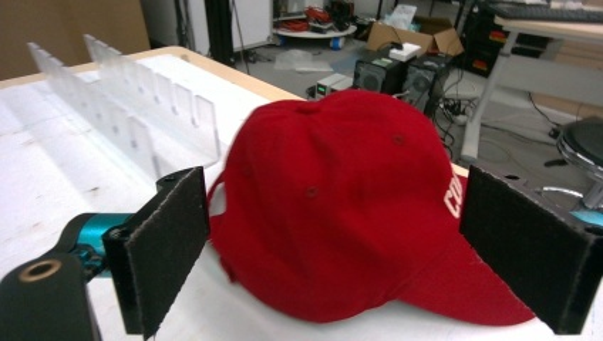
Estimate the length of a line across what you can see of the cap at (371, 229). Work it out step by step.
Actual size ≈ 14.0 cm
Opposite edges: (370, 308), (373, 92)
Size in pixels = √((373 − 370)² + (308 − 92)²) = 216 px
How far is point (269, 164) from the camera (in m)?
0.187
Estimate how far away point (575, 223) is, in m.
0.062
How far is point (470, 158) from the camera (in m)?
1.438
